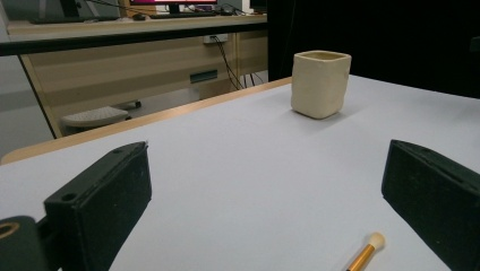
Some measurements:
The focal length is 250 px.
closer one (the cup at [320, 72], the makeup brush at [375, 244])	the makeup brush
